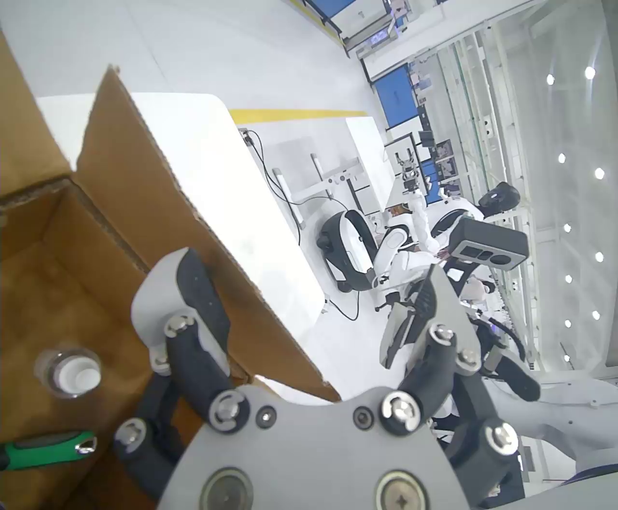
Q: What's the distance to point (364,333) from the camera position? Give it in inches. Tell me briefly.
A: Measured from the camera, point (364,333) is 95 inches away.
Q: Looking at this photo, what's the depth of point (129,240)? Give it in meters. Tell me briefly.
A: The estimated depth of point (129,240) from the camera is 0.17 meters.
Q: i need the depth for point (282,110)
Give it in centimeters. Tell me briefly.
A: Measured from the camera, point (282,110) is 206 centimeters away.
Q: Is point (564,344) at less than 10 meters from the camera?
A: yep
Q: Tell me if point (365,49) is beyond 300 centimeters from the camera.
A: yep
